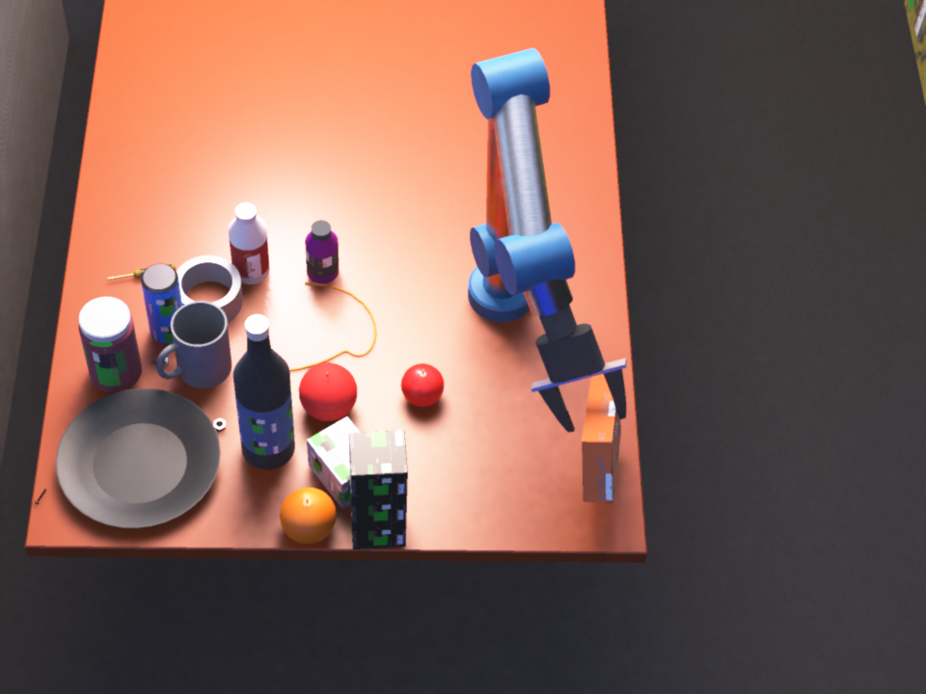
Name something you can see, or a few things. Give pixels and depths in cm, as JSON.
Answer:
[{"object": "can", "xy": [161, 300], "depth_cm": 255.2}]

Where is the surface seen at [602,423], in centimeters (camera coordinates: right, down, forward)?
(18.5, 10.2, 239.1)

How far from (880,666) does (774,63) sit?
155.8cm

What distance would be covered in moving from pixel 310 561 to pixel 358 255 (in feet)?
3.008

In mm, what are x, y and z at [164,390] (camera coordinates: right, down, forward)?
(-428, 63, 2574)

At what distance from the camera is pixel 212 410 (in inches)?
101.74

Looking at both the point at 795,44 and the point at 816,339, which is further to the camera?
the point at 795,44

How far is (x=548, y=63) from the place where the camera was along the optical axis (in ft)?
9.846

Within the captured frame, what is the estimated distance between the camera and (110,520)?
8.051 feet

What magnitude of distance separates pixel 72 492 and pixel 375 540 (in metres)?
0.425

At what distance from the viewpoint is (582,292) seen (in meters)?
2.731

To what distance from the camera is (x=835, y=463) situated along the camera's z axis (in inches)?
143.58

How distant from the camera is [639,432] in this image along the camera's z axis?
3.670m

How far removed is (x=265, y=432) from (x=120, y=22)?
36.31 inches

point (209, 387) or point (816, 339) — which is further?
point (816, 339)

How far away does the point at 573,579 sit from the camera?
347.2 cm

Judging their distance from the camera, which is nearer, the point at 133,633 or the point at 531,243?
the point at 531,243

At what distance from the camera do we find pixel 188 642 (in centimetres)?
336.5
